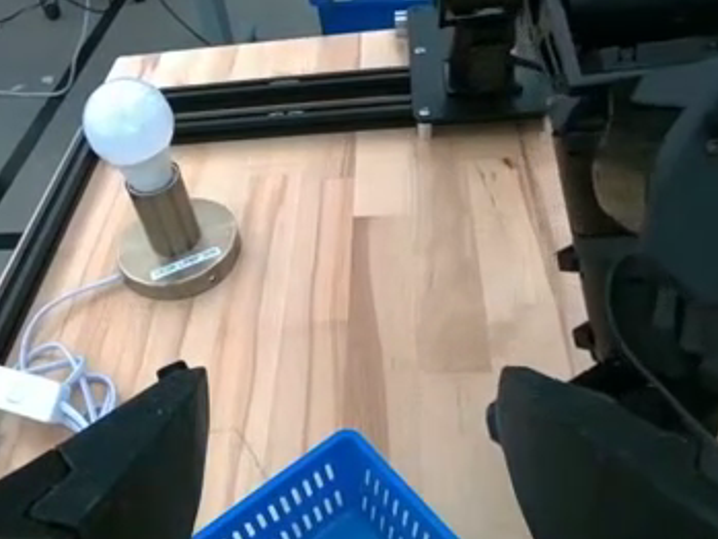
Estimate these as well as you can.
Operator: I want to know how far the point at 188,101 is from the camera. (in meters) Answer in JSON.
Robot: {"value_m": 0.647}
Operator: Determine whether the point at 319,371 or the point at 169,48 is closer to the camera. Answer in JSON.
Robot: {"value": "point at 319,371"}
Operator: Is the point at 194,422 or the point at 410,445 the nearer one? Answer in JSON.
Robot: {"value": "point at 194,422"}
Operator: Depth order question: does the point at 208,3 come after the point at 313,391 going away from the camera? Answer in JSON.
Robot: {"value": true}
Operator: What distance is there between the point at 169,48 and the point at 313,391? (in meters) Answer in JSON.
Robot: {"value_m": 2.445}
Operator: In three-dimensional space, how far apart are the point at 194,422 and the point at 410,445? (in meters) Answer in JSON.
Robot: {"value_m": 0.315}
